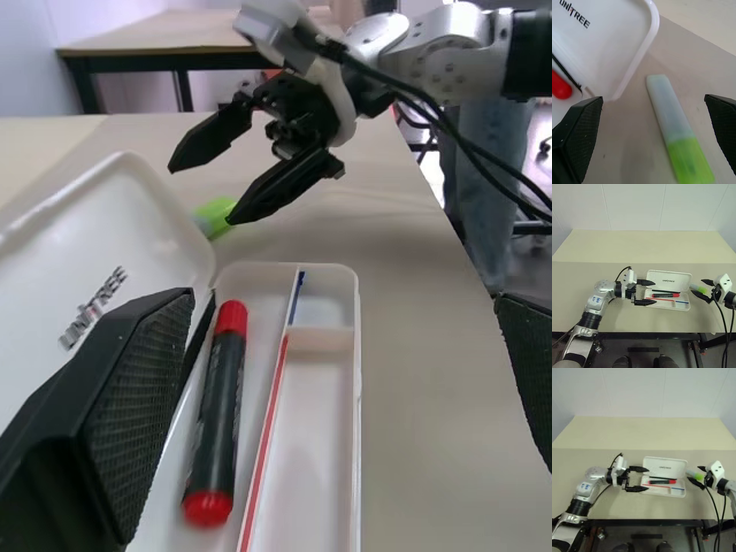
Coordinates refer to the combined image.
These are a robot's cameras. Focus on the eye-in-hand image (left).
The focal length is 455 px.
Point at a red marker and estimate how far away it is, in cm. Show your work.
Pixel: (214, 427)
Endpoints: (200, 410), (240, 417)
Size in pixels = sqrt((240 - 200)**2 + (417 - 410)**2) = 41 px
Physical size ~ 1.7 cm
Depth = focal length * physical size / size in pixels = 455 * 1.7 / 41 = 18.9 cm
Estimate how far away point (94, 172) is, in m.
0.210
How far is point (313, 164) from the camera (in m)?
0.298
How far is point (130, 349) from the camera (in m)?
0.070
